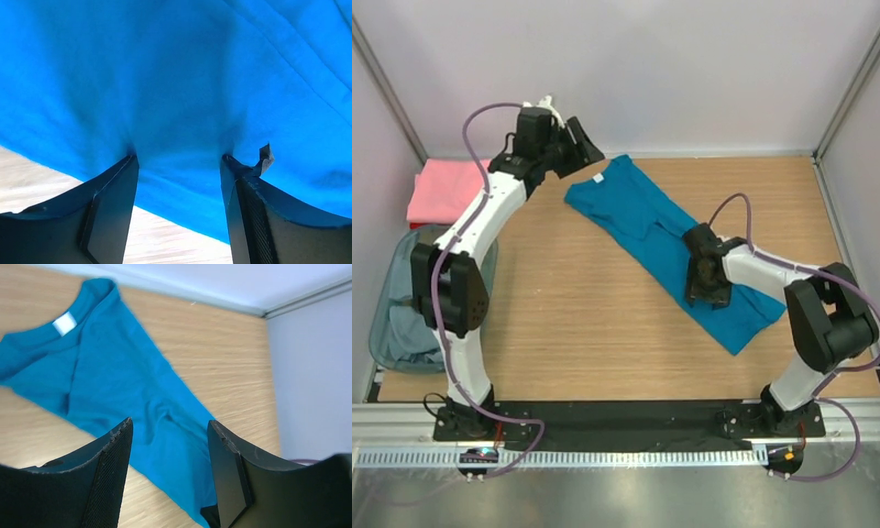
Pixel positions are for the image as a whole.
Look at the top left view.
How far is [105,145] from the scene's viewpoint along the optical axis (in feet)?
0.464

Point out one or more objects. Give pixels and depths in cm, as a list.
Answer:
- cloth [181,56]: 11.5 cm

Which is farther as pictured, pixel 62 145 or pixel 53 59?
pixel 62 145

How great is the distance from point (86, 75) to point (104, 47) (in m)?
0.015

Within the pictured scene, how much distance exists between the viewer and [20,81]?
11.9cm

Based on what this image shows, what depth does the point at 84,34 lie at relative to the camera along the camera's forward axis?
0.360 feet

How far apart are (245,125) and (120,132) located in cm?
6.2

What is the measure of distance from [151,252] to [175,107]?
12.6 cm

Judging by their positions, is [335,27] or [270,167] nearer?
[335,27]

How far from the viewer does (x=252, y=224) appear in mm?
86

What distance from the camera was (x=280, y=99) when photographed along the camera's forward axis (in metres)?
0.124

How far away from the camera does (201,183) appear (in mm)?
153

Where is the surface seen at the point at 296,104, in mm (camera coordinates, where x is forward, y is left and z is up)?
(125, -57, 13)

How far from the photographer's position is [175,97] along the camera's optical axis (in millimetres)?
125

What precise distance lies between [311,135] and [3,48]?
5.72 inches

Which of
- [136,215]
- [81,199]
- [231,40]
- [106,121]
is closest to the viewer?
[81,199]

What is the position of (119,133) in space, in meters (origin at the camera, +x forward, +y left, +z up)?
(0.137, 0.028, -0.001)

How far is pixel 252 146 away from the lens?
14.0 centimetres
